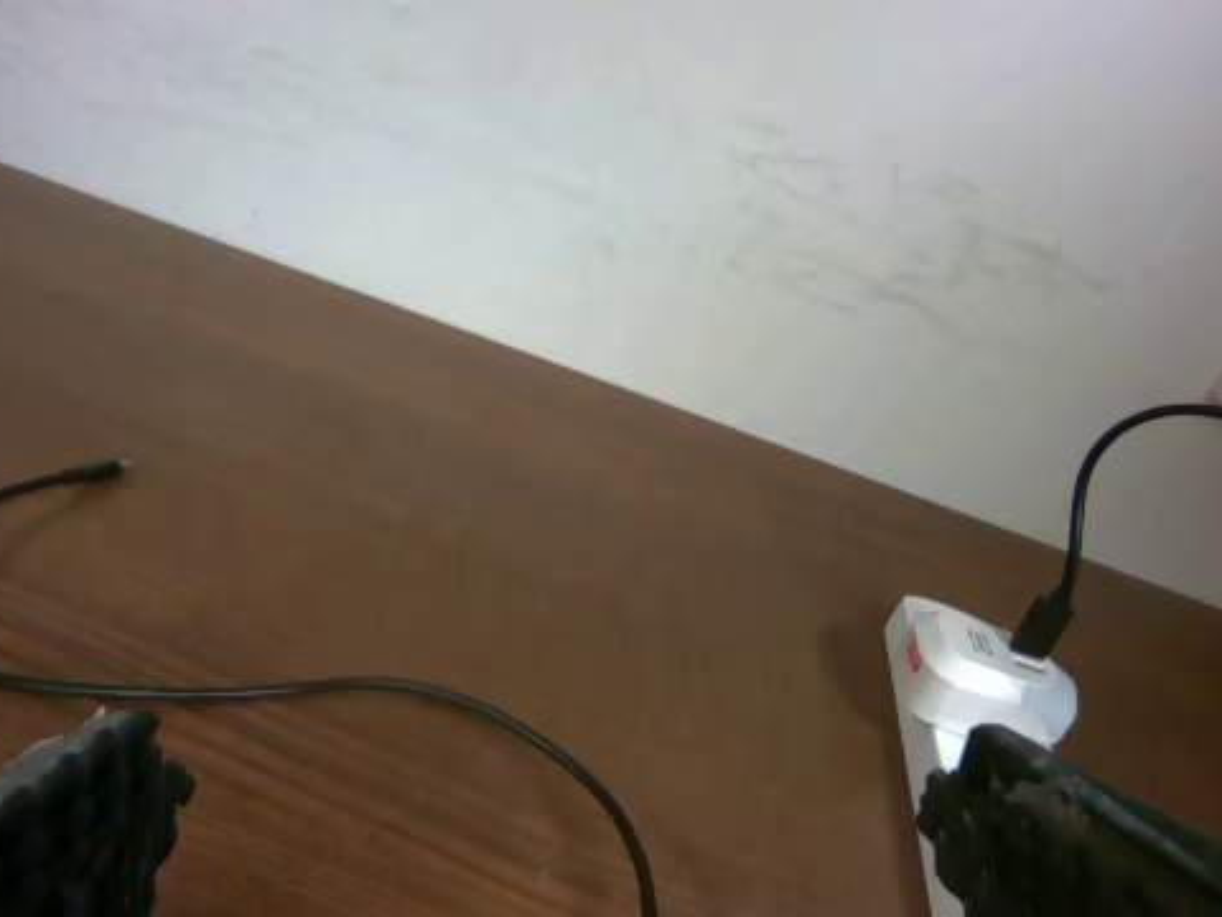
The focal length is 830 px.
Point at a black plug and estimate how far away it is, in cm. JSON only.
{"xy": [1050, 612], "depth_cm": 35.2}
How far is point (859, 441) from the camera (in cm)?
62.1
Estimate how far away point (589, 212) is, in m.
0.59
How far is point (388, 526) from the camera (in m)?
0.41
